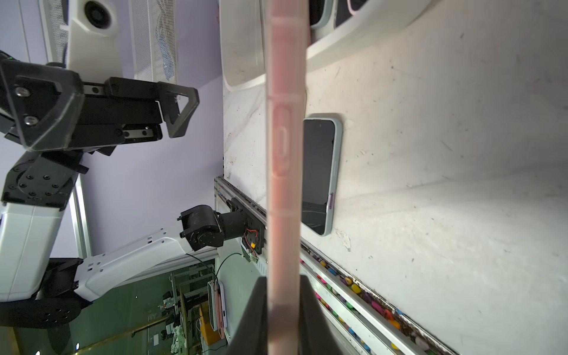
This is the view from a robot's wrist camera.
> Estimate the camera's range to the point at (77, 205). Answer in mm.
It's 560 millimetres away.
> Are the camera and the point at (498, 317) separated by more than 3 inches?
yes
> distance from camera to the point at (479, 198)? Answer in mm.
Somewhere near 146 millimetres.
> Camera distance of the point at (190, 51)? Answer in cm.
Around 65.5 centimetres.
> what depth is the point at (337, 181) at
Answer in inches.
I'd estimate 10.2 inches.
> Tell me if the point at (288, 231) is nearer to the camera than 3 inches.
yes
